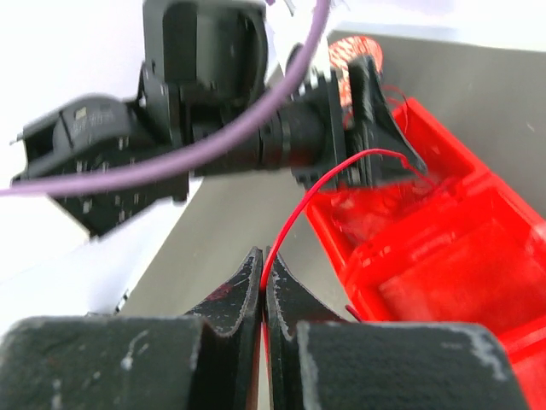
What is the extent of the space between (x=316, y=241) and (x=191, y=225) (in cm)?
25.7

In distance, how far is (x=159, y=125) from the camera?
207mm

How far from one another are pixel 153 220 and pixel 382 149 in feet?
1.741

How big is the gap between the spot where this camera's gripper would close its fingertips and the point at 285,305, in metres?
0.066

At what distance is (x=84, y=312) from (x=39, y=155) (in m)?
0.604

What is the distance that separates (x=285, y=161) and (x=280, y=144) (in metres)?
0.015

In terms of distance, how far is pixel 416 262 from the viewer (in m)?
0.356

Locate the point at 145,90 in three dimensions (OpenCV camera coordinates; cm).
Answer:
(-8.2, -7.6, 21.5)

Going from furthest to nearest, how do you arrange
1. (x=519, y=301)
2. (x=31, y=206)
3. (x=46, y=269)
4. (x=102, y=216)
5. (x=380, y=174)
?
1. (x=46, y=269)
2. (x=519, y=301)
3. (x=380, y=174)
4. (x=102, y=216)
5. (x=31, y=206)

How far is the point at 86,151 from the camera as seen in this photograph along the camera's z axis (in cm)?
17.4

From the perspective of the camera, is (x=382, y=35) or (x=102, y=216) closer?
(x=102, y=216)

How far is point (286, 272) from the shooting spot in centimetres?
11.1

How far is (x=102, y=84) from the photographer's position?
1.726 ft

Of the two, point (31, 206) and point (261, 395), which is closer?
point (261, 395)

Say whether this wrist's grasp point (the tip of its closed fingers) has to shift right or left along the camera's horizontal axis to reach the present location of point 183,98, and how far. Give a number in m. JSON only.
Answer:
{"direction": "left", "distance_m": 0.050}

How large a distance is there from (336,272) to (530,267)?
18.3 cm

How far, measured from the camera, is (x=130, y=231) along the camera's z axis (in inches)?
26.41

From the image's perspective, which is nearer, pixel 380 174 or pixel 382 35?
pixel 380 174

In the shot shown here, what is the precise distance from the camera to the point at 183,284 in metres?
0.559

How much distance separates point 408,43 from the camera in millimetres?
483

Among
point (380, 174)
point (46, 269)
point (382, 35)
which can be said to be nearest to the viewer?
point (380, 174)

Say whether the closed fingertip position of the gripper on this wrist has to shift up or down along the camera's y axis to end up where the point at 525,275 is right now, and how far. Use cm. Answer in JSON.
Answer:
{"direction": "down", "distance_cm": 4.3}

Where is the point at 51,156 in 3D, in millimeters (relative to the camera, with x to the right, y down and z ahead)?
(-118, -27, 176)

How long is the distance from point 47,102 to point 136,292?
349mm

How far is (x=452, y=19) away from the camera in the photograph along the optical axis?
0.450 m

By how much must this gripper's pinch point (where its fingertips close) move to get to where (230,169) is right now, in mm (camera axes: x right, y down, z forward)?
(-26, -48, 91)

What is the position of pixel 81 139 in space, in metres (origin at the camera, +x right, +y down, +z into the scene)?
(-0.102, -0.036, 0.177)
